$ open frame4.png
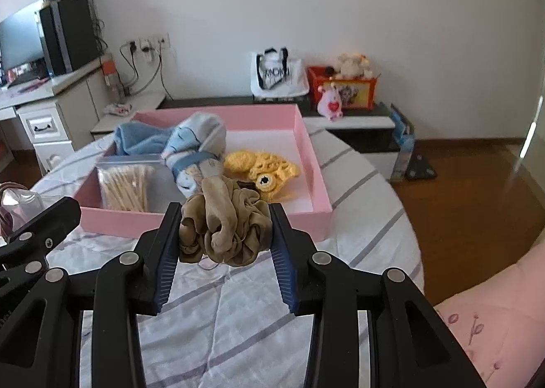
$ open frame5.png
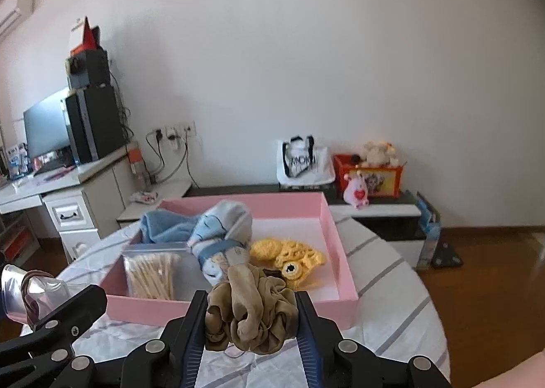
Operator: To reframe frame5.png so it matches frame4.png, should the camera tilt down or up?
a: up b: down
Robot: b: down
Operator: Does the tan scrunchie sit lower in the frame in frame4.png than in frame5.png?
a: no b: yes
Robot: a: no
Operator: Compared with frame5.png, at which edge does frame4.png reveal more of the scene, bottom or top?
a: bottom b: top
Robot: a: bottom
